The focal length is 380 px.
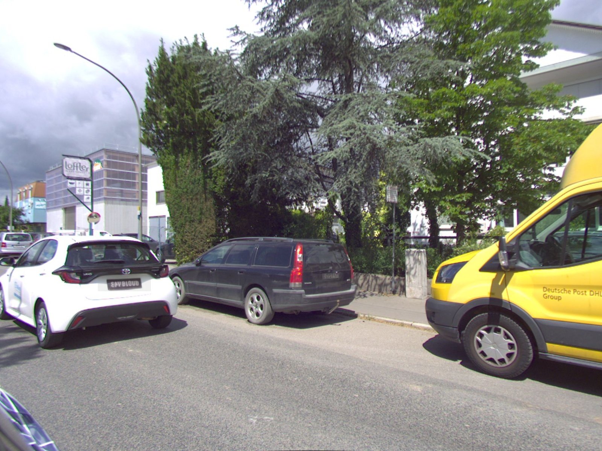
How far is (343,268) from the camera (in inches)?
258

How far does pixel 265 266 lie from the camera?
6374 mm

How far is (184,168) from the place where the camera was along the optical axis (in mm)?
14311

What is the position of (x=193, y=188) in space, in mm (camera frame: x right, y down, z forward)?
(-3986, -1345, 14077)

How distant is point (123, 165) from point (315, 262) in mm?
56844

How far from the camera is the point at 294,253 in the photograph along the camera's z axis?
6096 mm

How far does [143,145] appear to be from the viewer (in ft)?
50.5

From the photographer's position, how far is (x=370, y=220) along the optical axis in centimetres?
976

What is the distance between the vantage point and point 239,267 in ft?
21.6

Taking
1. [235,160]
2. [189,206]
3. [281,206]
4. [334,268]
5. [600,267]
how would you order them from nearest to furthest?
1. [600,267]
2. [334,268]
3. [235,160]
4. [189,206]
5. [281,206]

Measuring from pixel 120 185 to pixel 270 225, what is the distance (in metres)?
42.7

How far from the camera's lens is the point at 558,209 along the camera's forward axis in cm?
374

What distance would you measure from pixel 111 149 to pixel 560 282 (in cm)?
5587

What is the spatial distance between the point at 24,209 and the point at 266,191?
86.8 metres

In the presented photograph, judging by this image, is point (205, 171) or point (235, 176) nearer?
point (235, 176)

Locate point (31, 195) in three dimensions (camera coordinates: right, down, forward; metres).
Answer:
(-53.10, -5.82, 75.84)

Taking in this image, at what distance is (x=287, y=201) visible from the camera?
15569mm

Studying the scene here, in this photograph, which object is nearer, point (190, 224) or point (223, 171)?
point (223, 171)

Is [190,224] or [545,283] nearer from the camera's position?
[545,283]

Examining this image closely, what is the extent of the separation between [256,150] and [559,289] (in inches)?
315

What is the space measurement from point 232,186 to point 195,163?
6.76 feet

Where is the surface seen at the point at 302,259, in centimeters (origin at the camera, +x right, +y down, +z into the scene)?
(2, 53, 605)

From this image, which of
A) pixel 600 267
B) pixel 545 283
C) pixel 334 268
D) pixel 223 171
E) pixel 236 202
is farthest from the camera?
pixel 236 202
